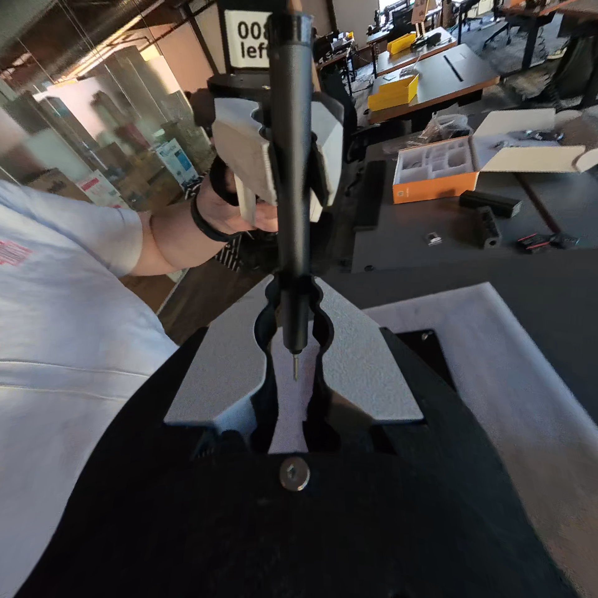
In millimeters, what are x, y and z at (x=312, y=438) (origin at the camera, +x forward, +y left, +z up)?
(250, -13, -138)

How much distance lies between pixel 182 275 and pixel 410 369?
120.61 inches

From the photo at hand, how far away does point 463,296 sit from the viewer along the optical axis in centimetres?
29.9

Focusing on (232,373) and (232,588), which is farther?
(232,373)

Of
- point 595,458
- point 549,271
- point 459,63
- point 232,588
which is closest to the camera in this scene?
point 232,588

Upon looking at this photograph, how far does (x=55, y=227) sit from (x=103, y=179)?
247.9cm

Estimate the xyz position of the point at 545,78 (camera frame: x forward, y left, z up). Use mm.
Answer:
(2896, -2842, 2540)

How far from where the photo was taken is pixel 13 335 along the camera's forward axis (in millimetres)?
223

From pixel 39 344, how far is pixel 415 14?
4818mm

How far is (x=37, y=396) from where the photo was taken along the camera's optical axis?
0.711ft

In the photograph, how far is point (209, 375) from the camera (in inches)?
2.98

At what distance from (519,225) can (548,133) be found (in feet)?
1.70

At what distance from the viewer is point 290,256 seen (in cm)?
12.6

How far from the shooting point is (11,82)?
2.94 meters

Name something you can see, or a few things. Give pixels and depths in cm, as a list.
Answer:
- open orange box (434, 184): 97.1 cm
- white foam sheet (485, 355): 24.8 cm
- screwdriver (292, 194): 11.2 cm

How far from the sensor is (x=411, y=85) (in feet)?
5.48

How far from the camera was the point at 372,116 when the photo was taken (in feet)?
5.86

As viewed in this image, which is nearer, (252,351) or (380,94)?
(252,351)
